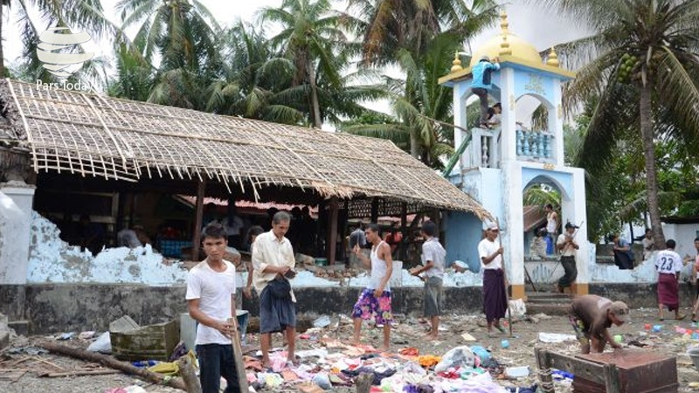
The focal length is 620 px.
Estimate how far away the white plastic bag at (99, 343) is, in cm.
689.5
